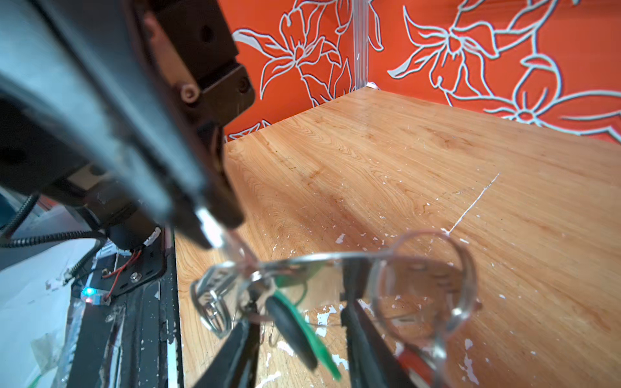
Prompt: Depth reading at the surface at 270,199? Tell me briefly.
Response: It's 0.419 m away.

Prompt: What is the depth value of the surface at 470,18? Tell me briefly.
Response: Depth: 0.497 m.

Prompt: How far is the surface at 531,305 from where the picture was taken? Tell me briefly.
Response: It's 0.218 m away.

